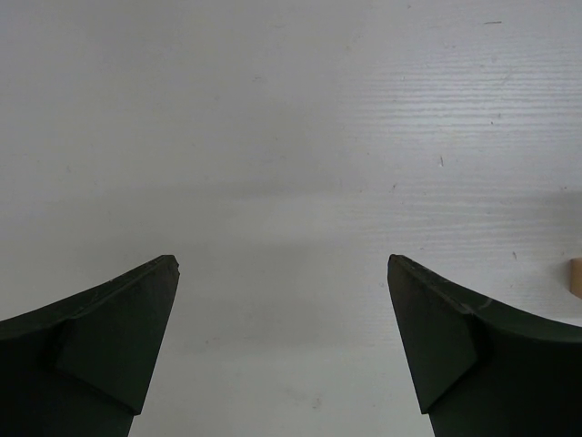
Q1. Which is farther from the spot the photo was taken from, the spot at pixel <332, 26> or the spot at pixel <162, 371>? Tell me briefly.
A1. Looks like the spot at pixel <162, 371>.

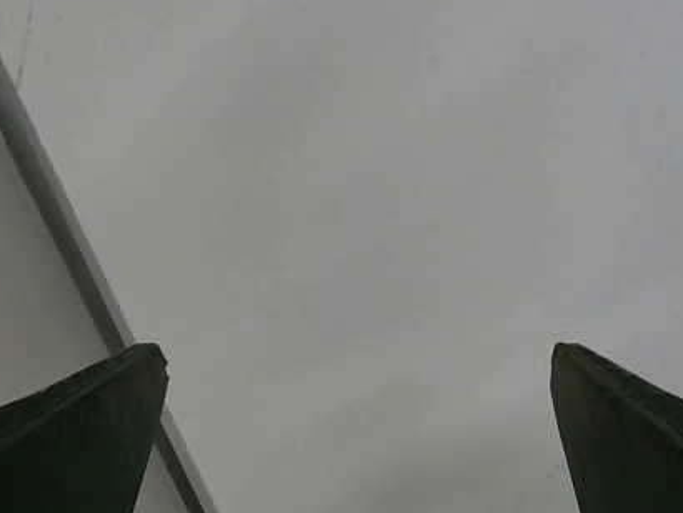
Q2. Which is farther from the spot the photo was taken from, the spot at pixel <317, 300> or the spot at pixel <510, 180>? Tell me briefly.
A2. Looks like the spot at pixel <317, 300>.

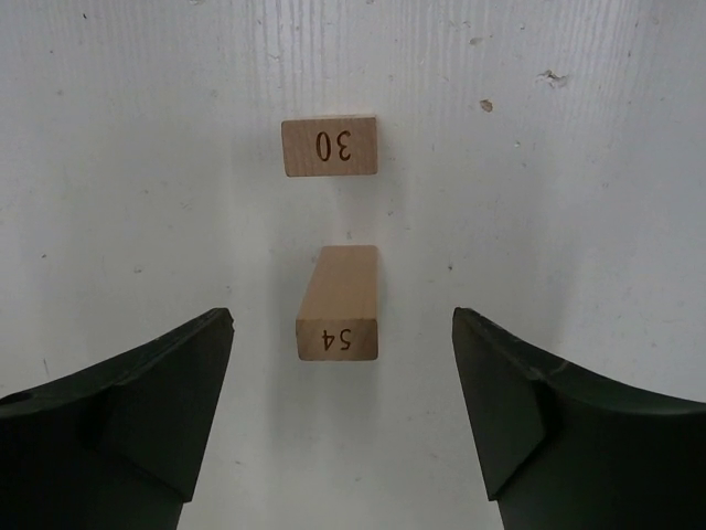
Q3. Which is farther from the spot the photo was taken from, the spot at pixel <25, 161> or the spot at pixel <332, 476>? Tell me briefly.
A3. Looks like the spot at pixel <332, 476>.

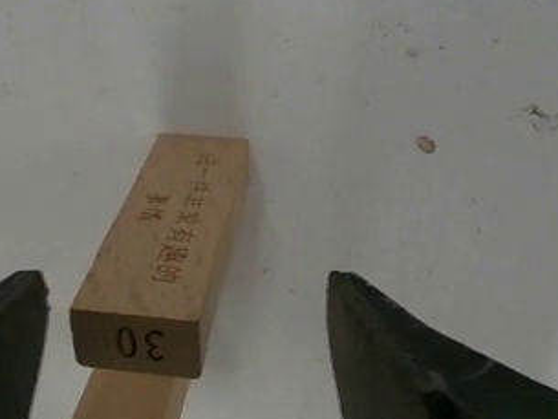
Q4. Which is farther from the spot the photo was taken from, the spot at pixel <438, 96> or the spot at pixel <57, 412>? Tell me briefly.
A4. Looks like the spot at pixel <57, 412>.

